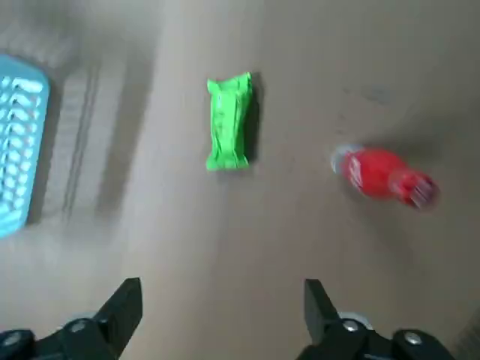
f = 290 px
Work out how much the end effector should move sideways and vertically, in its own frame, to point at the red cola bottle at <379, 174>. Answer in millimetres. In the end effector's frame, pointing the fingers straight at the red cola bottle at <379, 174> calls for a shift of 141 mm to the right and 47 mm up.
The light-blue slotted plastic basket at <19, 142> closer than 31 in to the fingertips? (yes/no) Yes.
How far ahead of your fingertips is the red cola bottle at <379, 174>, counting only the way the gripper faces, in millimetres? 129 mm along the approach axis.
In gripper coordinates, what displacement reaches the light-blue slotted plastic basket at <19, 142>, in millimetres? It's 289 mm to the left, 80 mm up and 240 mm forward.
